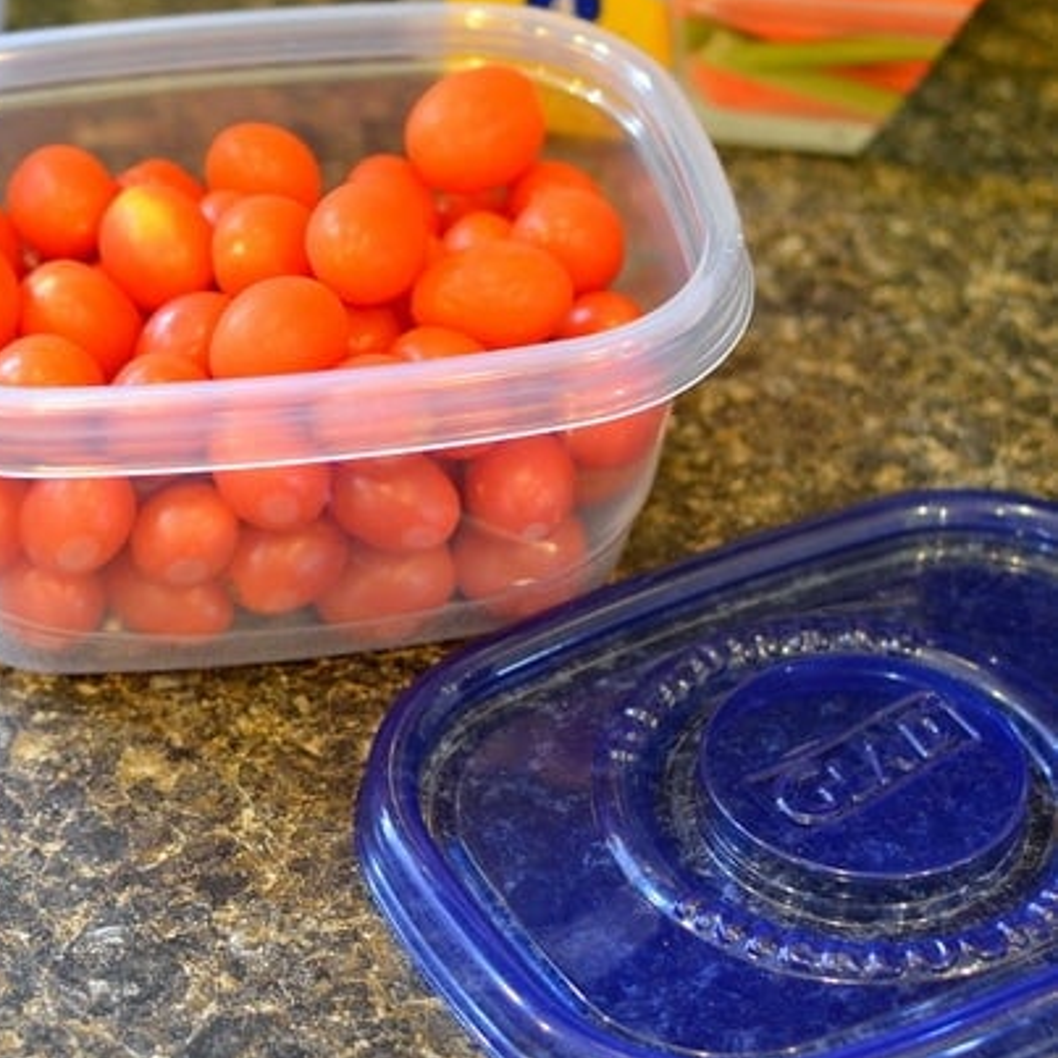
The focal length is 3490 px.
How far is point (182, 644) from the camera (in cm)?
59.0
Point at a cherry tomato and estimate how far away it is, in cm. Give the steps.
Pixel: (494, 292)
Opposite edges: (410, 295), (573, 292)
Apparent span = √((573 − 410)² + (295 − 292)²) = 163 px
Actual span ≈ 2.7 cm
Depth = focal length × actual span / apparent span = 3490 × 2.7 / 163 = 57.8 cm
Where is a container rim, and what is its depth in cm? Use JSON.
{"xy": [263, 405], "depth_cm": 55.9}
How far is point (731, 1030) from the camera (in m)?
0.534
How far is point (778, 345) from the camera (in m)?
0.663
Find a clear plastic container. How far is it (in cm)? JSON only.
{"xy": [274, 413], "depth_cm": 55.9}
